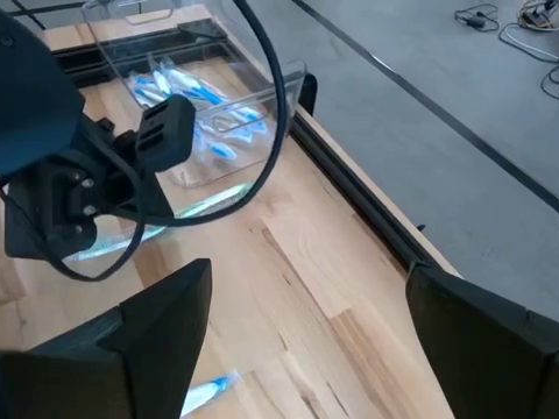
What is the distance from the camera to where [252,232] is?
0.39 metres

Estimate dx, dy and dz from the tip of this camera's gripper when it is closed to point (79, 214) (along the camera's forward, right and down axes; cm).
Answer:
(12.7, -13.5, -1.6)

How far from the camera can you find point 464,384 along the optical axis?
0.262 feet

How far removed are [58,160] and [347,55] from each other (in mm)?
2277

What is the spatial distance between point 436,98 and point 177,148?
208.3cm

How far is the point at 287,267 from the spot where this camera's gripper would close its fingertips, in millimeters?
258

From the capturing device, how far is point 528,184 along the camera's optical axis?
65.75 inches

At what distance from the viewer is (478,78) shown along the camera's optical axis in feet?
7.21

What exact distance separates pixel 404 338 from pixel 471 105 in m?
2.04

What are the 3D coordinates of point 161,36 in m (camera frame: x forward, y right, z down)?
(0.574, -0.181, -0.264)

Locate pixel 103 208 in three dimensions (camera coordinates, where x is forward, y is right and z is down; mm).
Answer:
(265, -125, 0)

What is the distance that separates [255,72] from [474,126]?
67.79 inches

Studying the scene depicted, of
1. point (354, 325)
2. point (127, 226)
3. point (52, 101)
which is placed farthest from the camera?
point (127, 226)

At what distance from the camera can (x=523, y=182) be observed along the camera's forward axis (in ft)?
5.51

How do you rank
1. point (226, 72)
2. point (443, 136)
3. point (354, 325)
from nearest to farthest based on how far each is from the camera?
point (354, 325) < point (226, 72) < point (443, 136)

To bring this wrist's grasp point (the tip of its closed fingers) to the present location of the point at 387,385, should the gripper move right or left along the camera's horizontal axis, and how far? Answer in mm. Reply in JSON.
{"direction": "right", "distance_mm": 77}

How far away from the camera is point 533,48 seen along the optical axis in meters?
2.46

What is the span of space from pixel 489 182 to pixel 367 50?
44.79 inches

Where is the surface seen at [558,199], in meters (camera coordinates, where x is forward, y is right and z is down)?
(1.626, 1.199, -0.043)

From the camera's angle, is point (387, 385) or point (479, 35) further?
point (479, 35)

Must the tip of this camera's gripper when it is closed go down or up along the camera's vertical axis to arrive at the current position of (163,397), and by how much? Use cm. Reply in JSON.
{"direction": "down", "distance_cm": 1.8}

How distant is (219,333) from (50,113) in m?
0.21

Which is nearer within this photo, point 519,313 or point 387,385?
point 519,313

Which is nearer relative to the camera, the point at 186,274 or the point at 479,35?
the point at 186,274

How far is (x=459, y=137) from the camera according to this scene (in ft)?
6.05

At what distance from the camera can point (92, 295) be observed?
33.1 centimetres

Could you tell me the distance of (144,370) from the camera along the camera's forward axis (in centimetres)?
6.5
